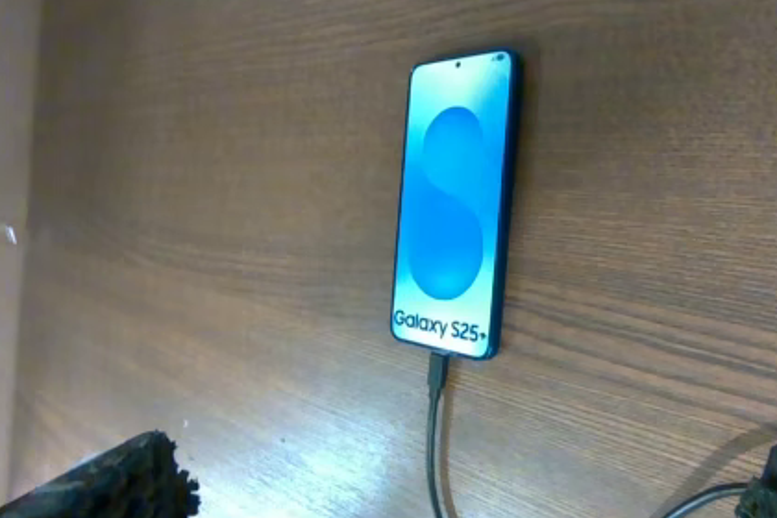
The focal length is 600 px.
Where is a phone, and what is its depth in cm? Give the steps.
Pixel: (465, 89)
Opposite edges: (443, 349), (467, 56)
Size in pixels = √((467 − 443)² + (349 − 56)²) = 294 px
Actual size ≈ 15.6 cm
Distance = focal length × actual size ÷ size in pixels = 600 × 15.6 ÷ 294 = 31.8 cm
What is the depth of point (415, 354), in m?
0.346
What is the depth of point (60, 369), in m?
0.700
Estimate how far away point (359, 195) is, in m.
0.380
